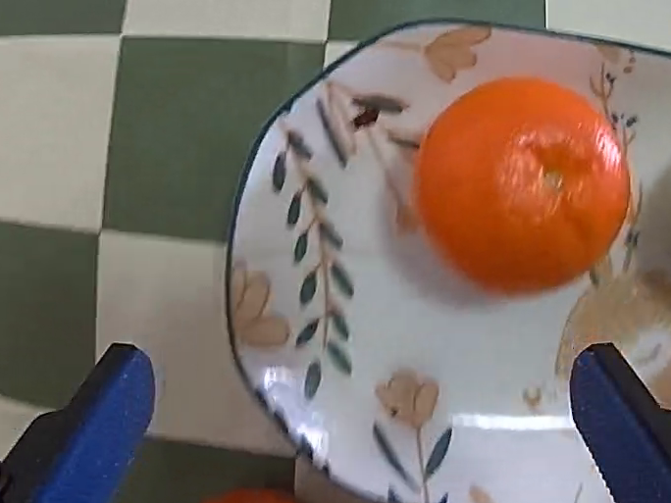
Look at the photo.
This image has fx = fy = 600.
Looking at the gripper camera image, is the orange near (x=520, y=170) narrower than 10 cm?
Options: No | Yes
Yes

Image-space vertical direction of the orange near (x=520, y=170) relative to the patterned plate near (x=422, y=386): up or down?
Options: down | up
up

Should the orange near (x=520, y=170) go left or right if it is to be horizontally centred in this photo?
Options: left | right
left

